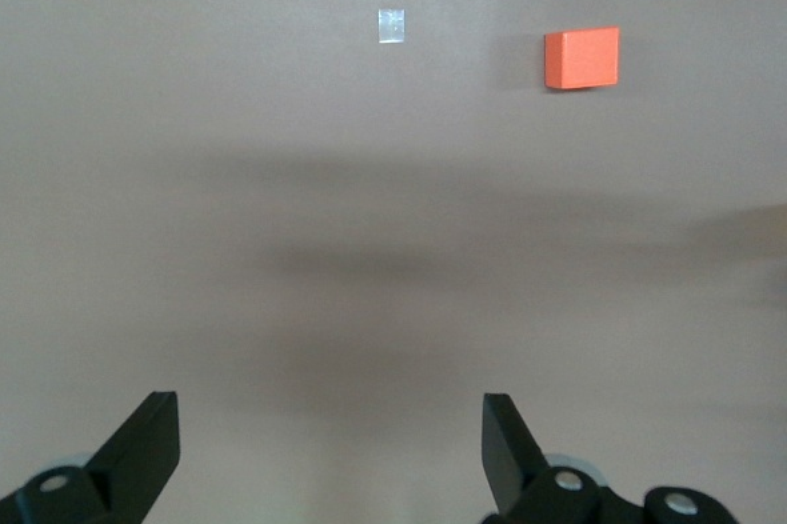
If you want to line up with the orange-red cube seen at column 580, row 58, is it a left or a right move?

Going by the photo, right.

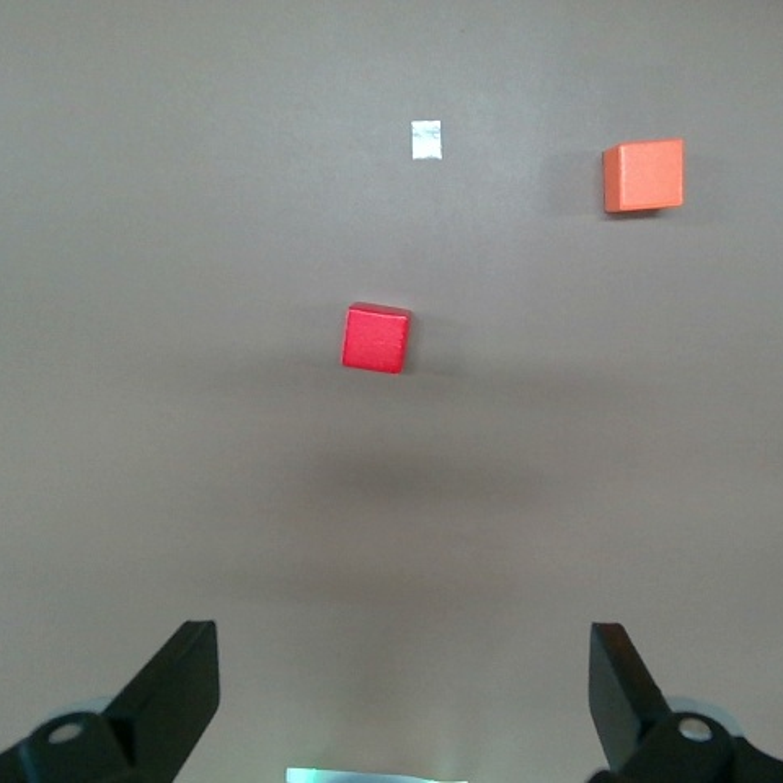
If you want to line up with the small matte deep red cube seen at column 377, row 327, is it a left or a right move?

Going by the photo, left.

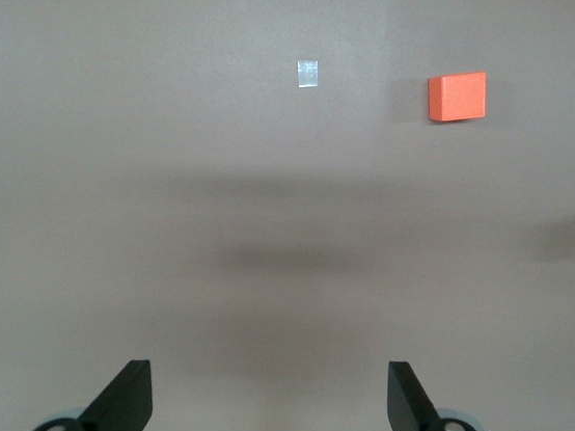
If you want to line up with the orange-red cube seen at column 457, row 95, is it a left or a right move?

Going by the photo, right.

